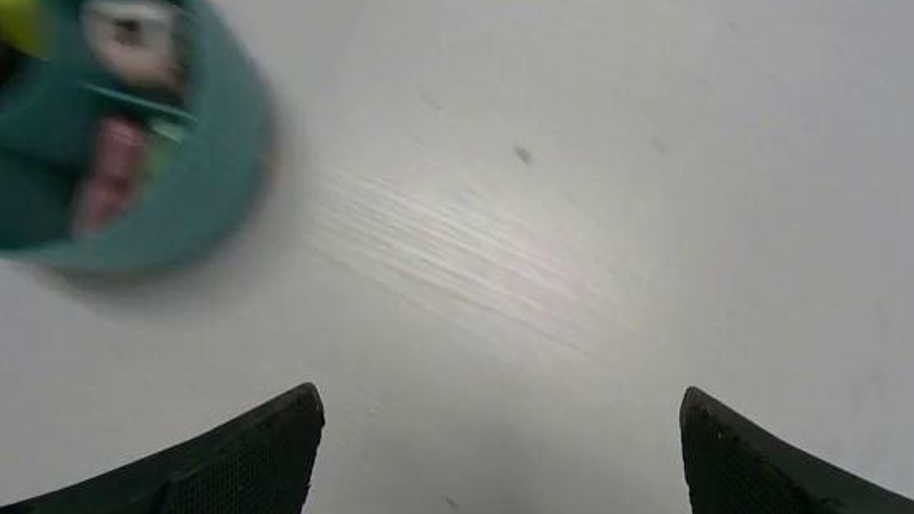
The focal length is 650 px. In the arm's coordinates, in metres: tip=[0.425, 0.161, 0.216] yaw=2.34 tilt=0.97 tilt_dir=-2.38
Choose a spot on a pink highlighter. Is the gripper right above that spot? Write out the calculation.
Pink highlighter: pixel (107, 192)
Spot straight below the gripper: (511, 390)
Offset right in the picture: about -0.170 m
Offset up in the picture: about 0.082 m
Picture right, in the arm's axes = (cos(yaw), sin(yaw)) = (cos(2.34), sin(2.34)) = (-0.696, 0.718)
Picture up, in the arm's axes = (-sin(yaw), cos(yaw)) = (-0.718, -0.696)
Move = offset right * picture right + offset up * picture up = -0.170 * (-0.696, 0.718) + 0.082 * (-0.718, -0.696) = (0.059, -0.179) m
Target = tip + move = (0.425, 0.161) + (0.059, -0.179) = (0.484, -0.018) m
Distance to move = sqrt(0.059^2 + (-0.179)^2) = 0.188 m
Lined up (within 0.02 m)? 0.188 >= 0.02, so no
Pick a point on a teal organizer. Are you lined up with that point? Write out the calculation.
Teal organizer: pixel (56, 99)
Spot straight below the gripper: (511, 390)
Offset right in the picture: about -0.167 m
Offset up in the picture: about 0.107 m
Picture right, in the arm's axes = (cos(yaw), sin(yaw)) = (cos(2.34), sin(2.34)) = (-0.696, 0.718)
Picture up, in the arm's axes = (-sin(yaw), cos(yaw)) = (-0.718, -0.696)
Move = offset right * picture right + offset up * picture up = -0.167 * (-0.696, 0.718) + 0.107 * (-0.718, -0.696) = (0.039, -0.194) m
Target = tip + move = (0.425, 0.161) + (0.039, -0.194) = (0.464, -0.033) m
Distance to move = sqrt(0.039^2 + (-0.194)^2) = 0.198 m
Lined up (within 0.02 m)? 0.198 >= 0.02, so no
